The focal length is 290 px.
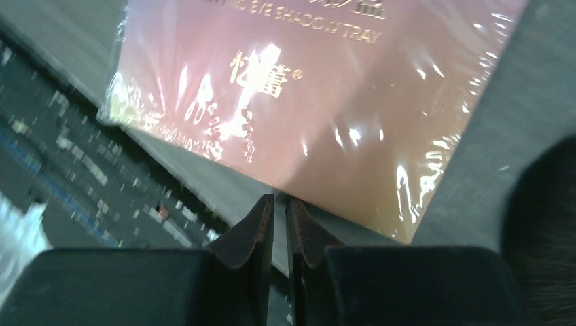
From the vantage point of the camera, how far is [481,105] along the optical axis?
0.117 m

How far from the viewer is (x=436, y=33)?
0.113 m

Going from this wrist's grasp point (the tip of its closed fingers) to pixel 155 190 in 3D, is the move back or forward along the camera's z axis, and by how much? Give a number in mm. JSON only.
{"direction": "forward", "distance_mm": 30}

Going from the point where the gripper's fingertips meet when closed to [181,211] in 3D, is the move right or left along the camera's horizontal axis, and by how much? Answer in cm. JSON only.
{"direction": "left", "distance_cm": 5.9}

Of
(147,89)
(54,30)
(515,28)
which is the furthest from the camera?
(54,30)

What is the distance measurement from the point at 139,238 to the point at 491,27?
8.40 inches

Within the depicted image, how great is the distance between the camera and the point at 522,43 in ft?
0.361

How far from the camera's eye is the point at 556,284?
106mm

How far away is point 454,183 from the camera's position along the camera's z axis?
0.125 meters

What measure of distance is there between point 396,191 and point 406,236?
0.069ft

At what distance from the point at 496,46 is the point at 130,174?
7.85 inches

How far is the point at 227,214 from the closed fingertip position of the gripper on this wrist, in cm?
3.4

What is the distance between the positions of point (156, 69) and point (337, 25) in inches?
3.73

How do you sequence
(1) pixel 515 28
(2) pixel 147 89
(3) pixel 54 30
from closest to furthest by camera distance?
(1) pixel 515 28 → (2) pixel 147 89 → (3) pixel 54 30

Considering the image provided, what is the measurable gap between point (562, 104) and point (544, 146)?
0.016 metres

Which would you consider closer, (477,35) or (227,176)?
(477,35)

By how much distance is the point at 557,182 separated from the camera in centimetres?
10.7

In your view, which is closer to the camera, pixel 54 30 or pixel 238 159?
pixel 238 159

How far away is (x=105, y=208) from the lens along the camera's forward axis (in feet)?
0.639

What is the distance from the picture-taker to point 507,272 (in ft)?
0.109

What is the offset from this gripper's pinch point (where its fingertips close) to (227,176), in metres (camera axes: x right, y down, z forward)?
(-0.028, -0.012, 0.012)

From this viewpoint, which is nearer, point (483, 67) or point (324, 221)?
point (483, 67)

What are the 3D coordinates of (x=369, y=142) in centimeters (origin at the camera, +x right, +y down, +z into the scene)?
(3.6, -1.0, 12.5)

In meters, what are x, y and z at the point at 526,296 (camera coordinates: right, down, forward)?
(0.093, 0.050, 0.112)

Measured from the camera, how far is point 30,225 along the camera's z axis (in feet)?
0.720

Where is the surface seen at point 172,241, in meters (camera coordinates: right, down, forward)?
(-0.069, 0.046, 0.181)

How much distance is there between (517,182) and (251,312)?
115mm
